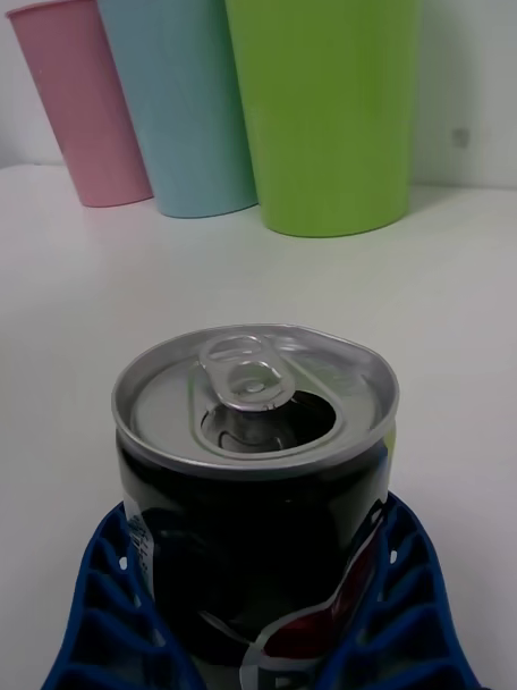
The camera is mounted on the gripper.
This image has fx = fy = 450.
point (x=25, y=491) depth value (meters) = 0.205
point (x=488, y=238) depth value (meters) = 0.356
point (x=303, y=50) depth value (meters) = 0.320
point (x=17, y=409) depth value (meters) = 0.257
